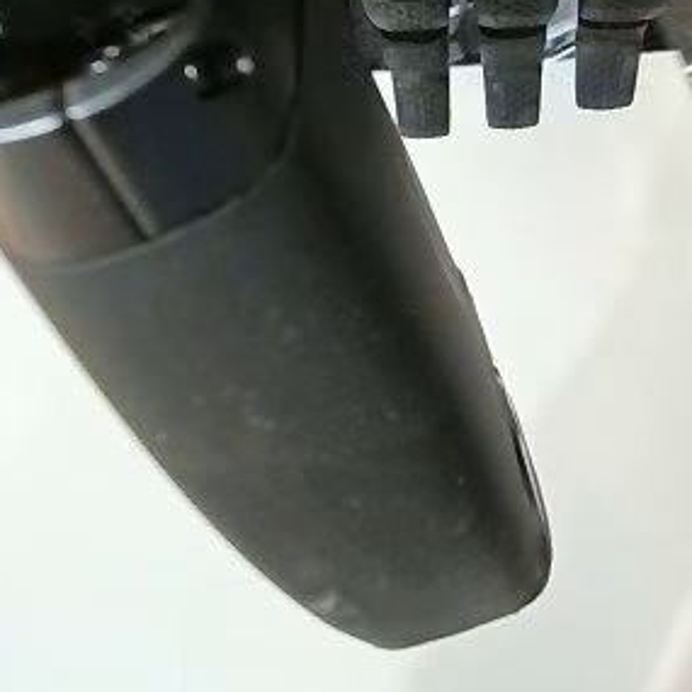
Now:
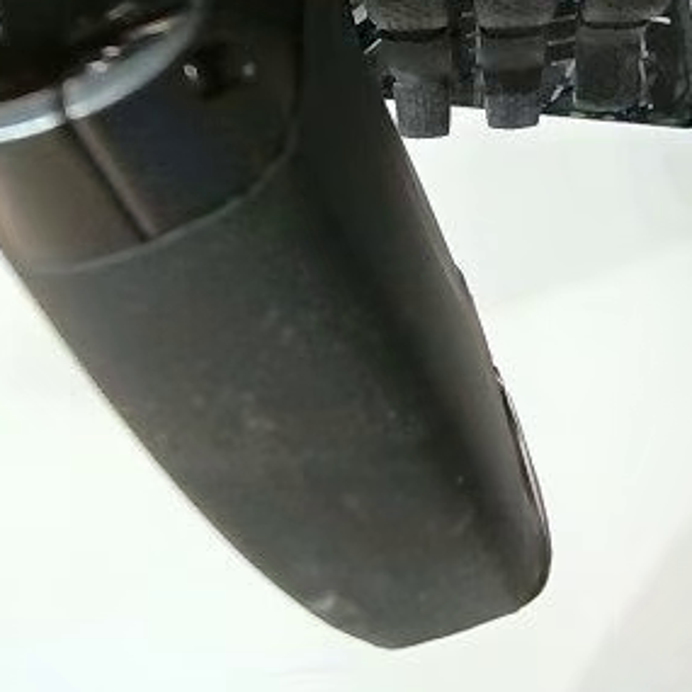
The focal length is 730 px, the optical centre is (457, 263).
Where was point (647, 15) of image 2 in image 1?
on the gripper
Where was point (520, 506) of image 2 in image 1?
on the gripper
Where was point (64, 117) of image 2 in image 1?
on the gripper
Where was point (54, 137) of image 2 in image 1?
on the gripper
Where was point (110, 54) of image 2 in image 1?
on the gripper
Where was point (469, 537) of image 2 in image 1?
on the gripper
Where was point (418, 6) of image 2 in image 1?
on the gripper
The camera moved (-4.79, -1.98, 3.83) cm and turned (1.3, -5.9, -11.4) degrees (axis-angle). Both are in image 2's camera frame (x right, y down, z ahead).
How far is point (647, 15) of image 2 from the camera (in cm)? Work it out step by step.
In image 1: it moves with the camera, so can't triangulate
Depth: about 14.5 cm
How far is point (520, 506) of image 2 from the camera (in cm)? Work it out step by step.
In image 1: it moves with the camera, so can't triangulate
Depth: about 9.1 cm
